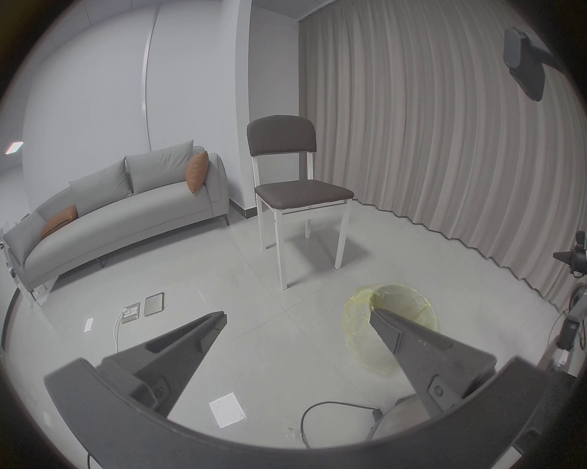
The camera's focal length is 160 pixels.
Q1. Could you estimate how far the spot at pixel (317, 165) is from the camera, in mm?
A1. 2155 mm

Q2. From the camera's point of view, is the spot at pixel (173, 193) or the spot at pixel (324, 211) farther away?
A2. the spot at pixel (173, 193)

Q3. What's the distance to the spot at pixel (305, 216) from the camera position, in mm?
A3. 618 mm

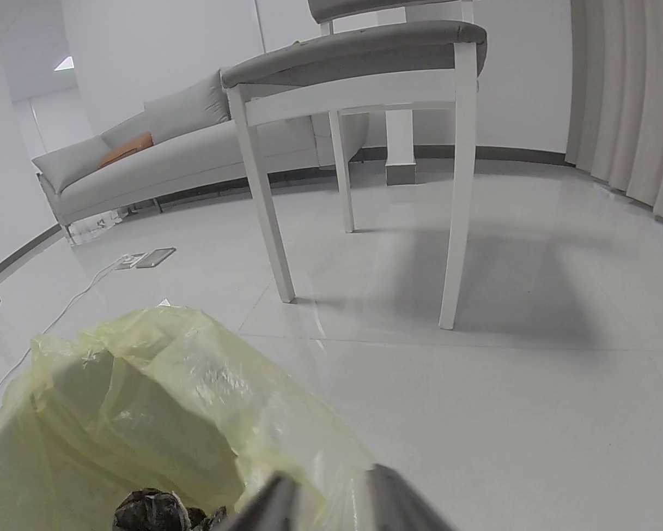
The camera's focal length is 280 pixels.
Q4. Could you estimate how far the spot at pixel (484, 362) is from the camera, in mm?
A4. 387 mm

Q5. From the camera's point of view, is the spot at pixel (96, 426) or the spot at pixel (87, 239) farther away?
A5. the spot at pixel (87, 239)

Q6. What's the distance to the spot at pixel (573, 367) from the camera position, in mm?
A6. 340 mm

